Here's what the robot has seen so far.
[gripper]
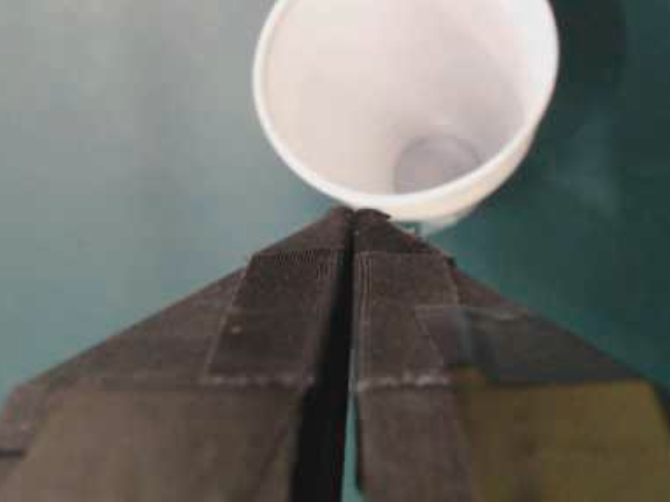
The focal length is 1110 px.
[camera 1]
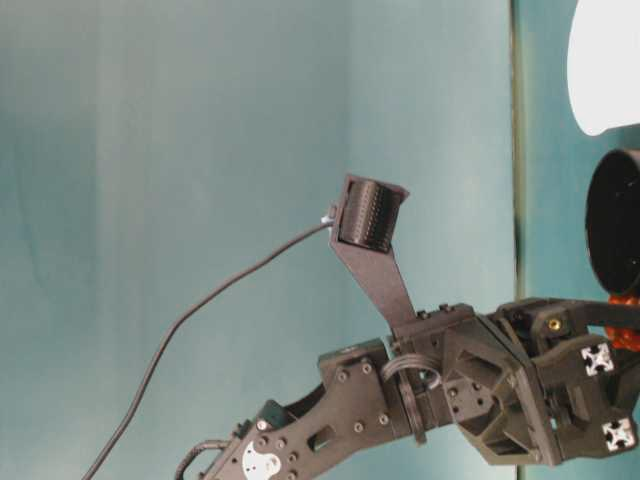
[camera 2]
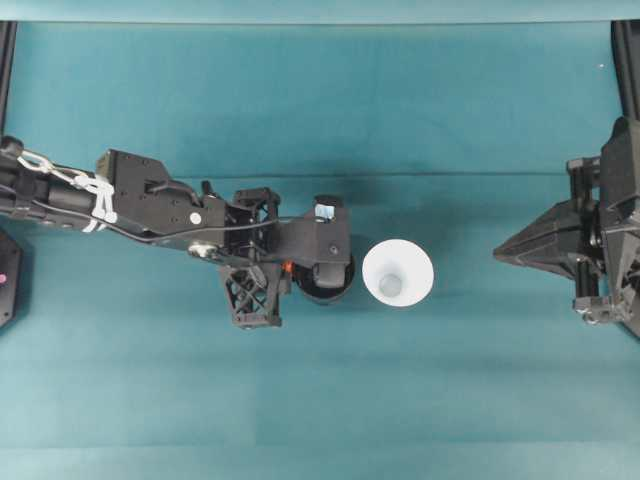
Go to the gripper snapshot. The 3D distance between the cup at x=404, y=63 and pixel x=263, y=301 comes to 25 centimetres.
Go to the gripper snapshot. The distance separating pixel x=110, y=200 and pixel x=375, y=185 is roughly 9 centimetres.
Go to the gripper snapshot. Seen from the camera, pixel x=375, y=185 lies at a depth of 33 centimetres.
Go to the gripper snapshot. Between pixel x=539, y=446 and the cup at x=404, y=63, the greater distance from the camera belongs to the cup at x=404, y=63.
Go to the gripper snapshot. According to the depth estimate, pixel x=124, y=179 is 37 centimetres from the camera.
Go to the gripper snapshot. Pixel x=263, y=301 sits 9 centimetres from the camera.
